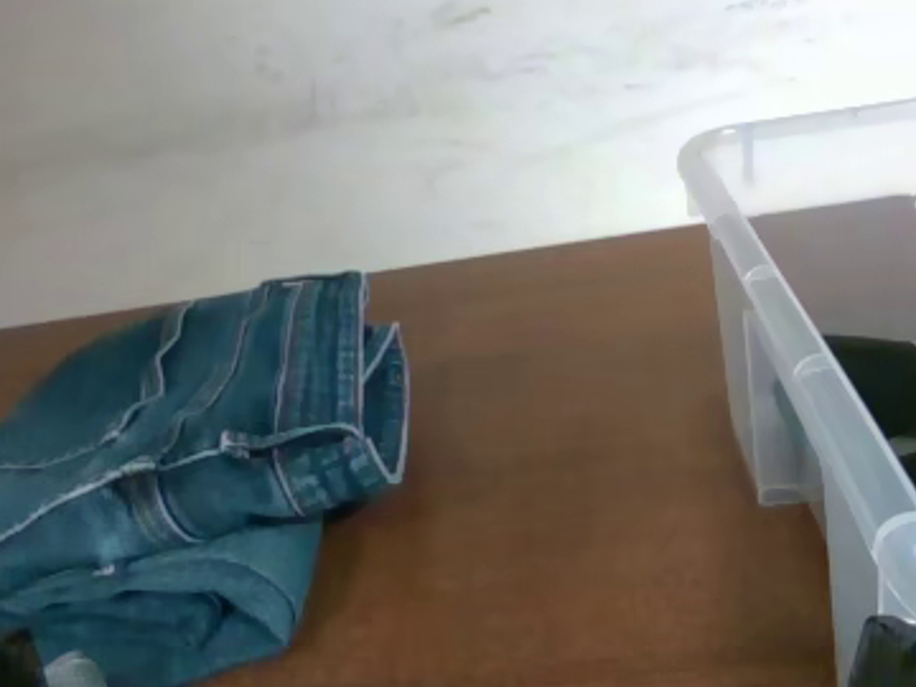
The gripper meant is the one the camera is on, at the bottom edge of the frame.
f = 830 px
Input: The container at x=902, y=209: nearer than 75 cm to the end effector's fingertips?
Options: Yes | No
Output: Yes
